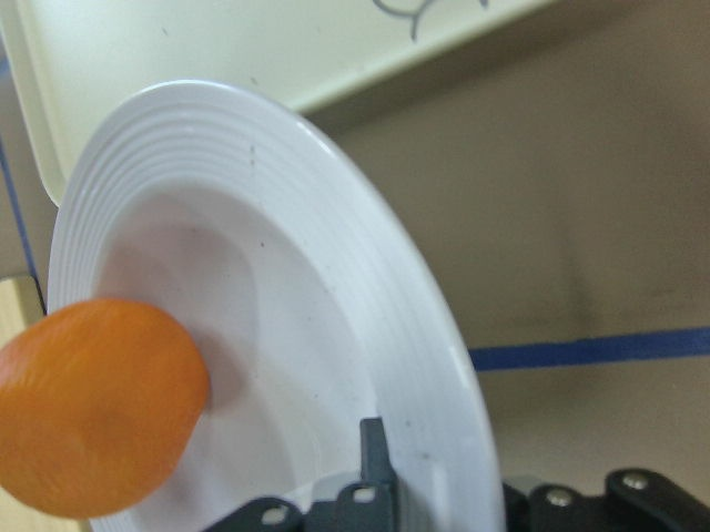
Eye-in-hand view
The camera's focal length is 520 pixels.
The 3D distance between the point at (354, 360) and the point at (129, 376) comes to 9.2 centimetres.
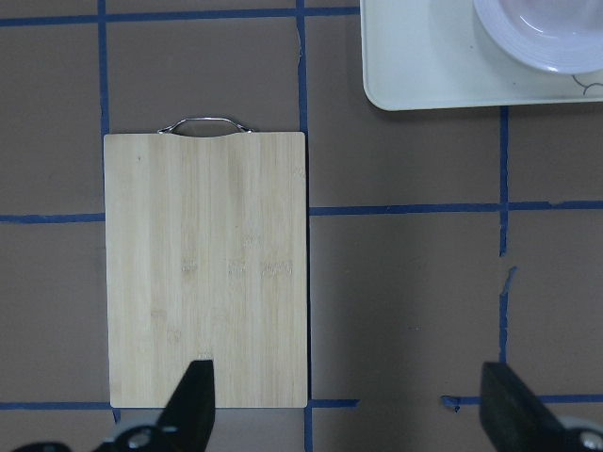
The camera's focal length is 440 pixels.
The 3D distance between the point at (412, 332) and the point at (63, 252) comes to 44.0 centimetres.
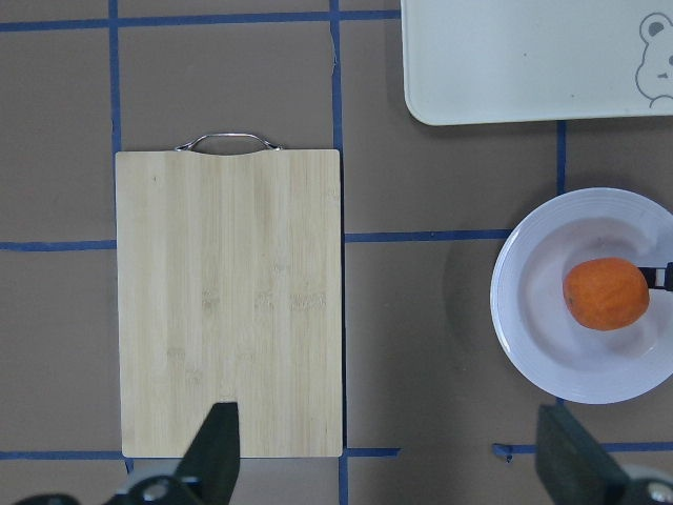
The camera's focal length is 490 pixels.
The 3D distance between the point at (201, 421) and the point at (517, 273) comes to 37.4 centimetres.
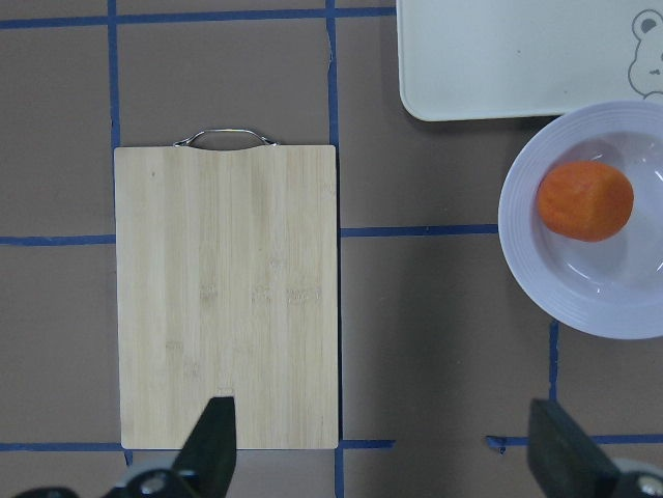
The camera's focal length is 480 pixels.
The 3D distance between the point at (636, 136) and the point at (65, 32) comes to 61.1 centimetres.
